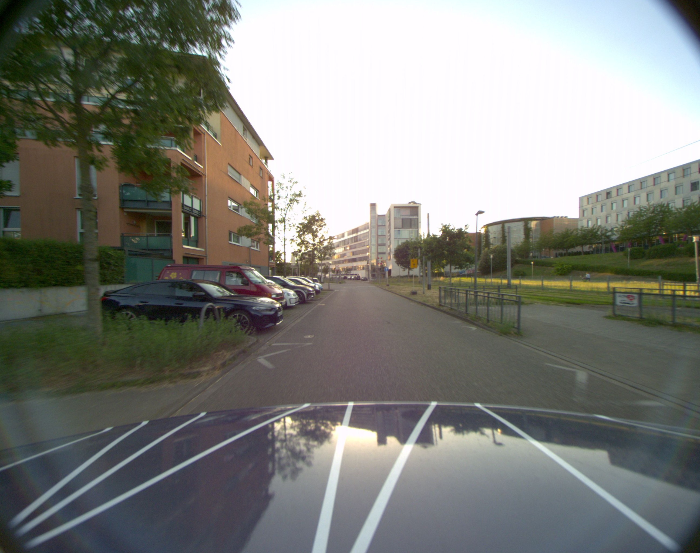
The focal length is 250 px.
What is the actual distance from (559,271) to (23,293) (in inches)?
3060

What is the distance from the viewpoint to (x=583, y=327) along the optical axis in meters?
7.20

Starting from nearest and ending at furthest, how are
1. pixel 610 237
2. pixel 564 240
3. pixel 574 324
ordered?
pixel 574 324
pixel 610 237
pixel 564 240

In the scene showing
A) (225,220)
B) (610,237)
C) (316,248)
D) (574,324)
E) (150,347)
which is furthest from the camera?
(610,237)

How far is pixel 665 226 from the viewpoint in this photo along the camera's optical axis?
51.0 metres

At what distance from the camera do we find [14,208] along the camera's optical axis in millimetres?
12910

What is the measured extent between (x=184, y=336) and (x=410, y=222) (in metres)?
80.4

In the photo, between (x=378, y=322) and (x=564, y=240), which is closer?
(x=378, y=322)

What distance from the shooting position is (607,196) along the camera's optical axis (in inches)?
2986

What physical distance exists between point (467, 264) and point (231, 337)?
16010 mm

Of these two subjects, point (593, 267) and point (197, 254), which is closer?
point (197, 254)

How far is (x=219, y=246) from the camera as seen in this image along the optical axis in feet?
61.4

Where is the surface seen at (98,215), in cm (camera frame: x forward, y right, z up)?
(1353, -1389, 349)

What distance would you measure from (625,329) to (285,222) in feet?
51.0

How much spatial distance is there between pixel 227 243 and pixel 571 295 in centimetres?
2505

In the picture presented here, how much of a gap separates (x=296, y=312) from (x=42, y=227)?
1459 centimetres

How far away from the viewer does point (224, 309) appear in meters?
6.33

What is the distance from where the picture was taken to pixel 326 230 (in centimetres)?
2982

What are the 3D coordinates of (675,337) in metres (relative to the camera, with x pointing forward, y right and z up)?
(5.82, 7.66, -1.38)

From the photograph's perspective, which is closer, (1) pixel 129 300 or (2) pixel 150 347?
(2) pixel 150 347

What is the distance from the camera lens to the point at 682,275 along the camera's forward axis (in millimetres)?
36584

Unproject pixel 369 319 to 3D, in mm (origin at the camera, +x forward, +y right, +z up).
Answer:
(9658, 710, -1583)

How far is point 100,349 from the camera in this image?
4.52 m
